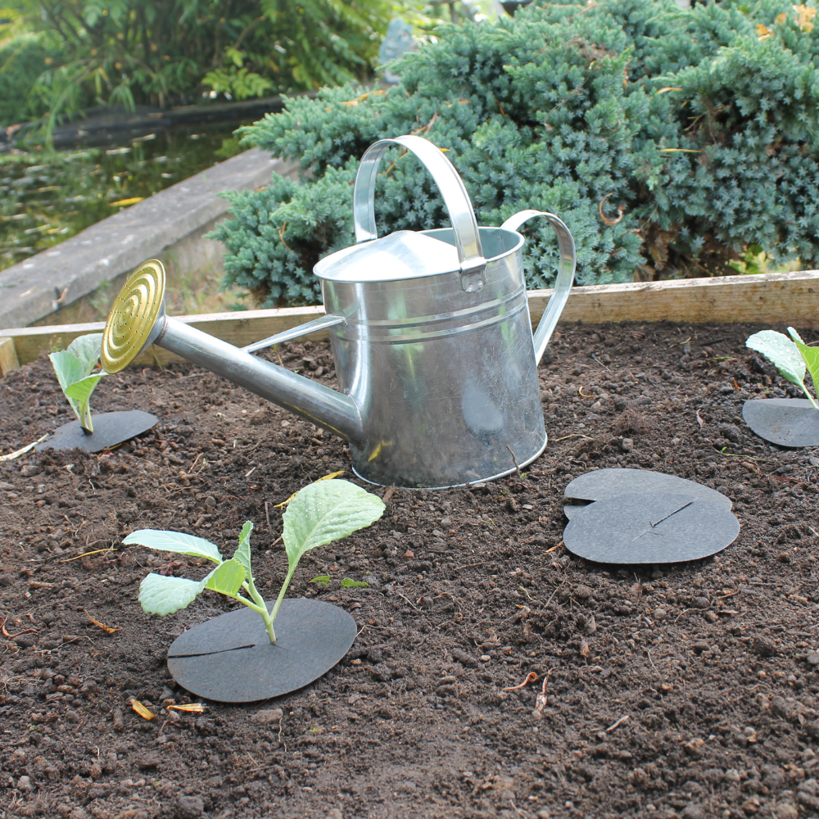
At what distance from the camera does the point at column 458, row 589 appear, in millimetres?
866
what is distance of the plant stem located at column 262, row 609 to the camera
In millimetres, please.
804
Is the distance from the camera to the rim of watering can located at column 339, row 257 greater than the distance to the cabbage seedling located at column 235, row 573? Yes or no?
yes
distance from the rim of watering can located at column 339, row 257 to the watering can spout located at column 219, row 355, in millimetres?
149
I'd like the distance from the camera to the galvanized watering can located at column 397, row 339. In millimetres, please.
935
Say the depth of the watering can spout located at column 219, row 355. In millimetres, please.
920
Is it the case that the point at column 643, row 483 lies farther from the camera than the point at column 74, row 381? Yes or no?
no
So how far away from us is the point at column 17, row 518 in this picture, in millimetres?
1012
